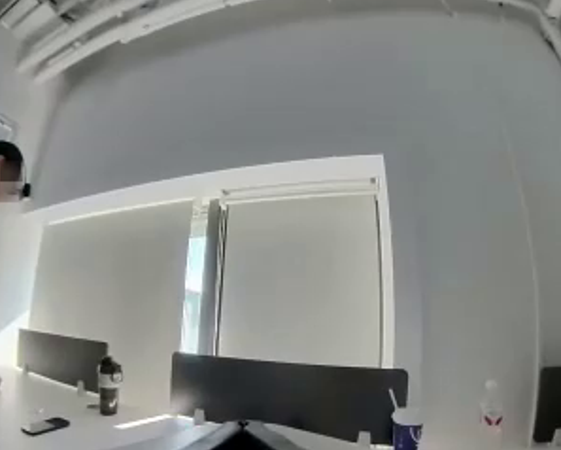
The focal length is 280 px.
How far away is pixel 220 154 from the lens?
1.313m

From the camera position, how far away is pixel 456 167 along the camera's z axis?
1.065 metres

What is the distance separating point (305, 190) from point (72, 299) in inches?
57.37

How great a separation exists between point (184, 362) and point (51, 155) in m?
1.879

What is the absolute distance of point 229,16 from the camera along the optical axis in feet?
5.921

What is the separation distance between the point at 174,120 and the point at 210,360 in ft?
4.123

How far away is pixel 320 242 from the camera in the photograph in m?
1.250

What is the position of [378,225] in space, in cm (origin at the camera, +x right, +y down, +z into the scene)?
(42.6, -0.3, 122.7)

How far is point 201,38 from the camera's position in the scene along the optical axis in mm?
1765

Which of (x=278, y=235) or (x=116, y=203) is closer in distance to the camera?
(x=278, y=235)

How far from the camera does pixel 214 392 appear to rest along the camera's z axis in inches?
33.15

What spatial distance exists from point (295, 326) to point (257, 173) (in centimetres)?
68.6

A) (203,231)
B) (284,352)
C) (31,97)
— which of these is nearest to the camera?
(284,352)

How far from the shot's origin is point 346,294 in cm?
114.7

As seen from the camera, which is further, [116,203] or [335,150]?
[116,203]

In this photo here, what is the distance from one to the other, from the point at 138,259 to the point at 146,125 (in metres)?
0.782

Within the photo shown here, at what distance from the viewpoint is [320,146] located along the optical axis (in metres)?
1.212

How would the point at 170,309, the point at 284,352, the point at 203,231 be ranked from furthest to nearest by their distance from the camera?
the point at 203,231 → the point at 170,309 → the point at 284,352

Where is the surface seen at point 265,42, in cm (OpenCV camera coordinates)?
(-6.7, -107.3, 158.3)

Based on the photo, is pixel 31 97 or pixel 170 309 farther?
pixel 31 97

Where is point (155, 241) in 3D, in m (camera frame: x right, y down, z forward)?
(-0.641, 0.070, 1.382)

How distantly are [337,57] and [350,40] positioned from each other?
0.534ft

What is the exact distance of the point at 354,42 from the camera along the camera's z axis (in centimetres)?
143.7
